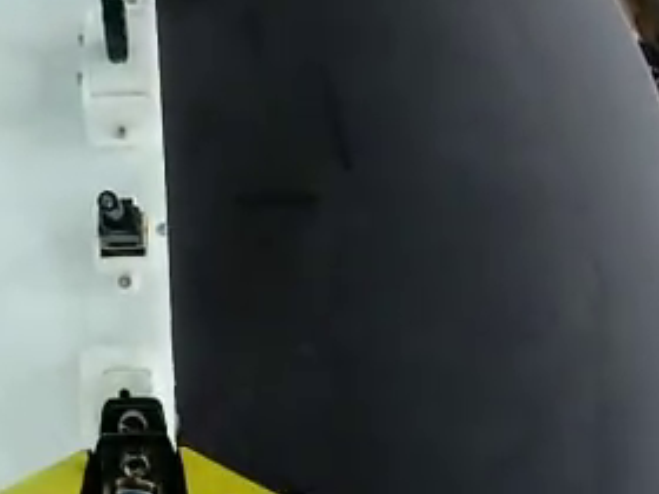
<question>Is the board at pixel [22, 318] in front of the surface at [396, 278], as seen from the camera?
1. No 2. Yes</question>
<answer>2.</answer>
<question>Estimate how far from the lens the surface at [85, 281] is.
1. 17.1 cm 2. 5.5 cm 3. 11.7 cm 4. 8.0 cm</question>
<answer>1.</answer>
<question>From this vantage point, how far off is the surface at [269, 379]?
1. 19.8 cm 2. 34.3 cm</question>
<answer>1.</answer>
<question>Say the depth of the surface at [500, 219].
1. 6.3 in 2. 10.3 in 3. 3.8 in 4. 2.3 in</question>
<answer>2.</answer>
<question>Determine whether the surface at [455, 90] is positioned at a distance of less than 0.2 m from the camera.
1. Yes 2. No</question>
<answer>2.</answer>
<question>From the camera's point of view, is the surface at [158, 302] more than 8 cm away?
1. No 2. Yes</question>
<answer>2.</answer>
